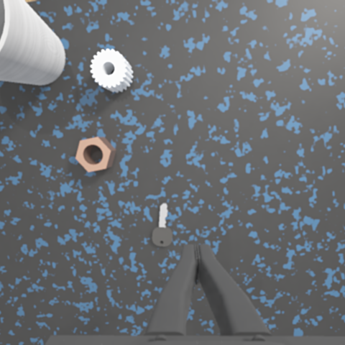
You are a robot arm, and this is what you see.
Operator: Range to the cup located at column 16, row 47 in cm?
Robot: About 16.9 cm
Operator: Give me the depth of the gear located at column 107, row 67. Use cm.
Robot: About 22.6 cm
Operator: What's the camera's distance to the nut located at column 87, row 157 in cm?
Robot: About 24.5 cm
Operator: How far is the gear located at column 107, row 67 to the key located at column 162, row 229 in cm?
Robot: About 17.4 cm
